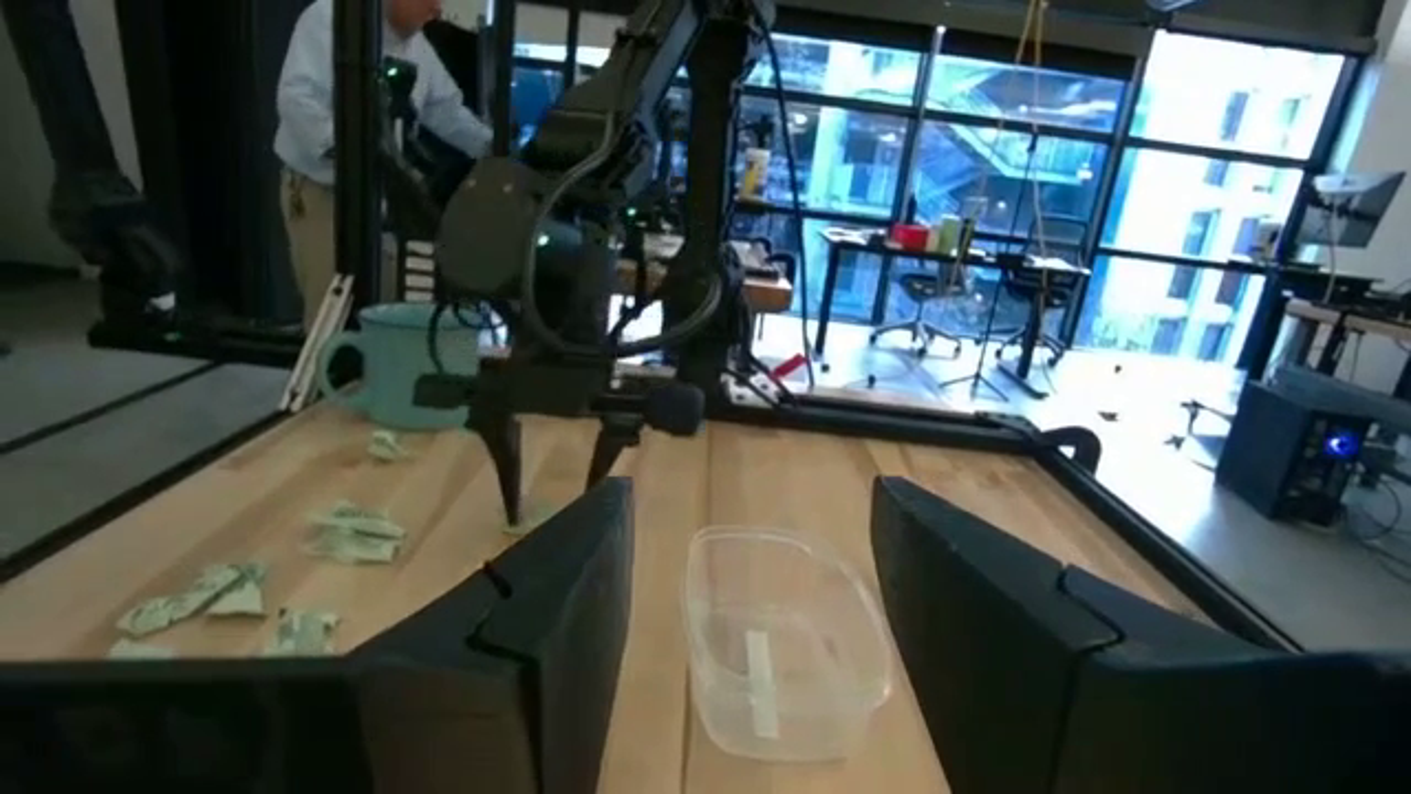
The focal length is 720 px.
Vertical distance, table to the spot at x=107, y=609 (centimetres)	0.0
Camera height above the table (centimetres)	25.8
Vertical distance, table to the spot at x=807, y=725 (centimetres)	1.8
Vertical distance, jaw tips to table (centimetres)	20.7
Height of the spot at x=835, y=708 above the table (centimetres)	2.4
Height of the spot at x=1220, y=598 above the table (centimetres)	1.6
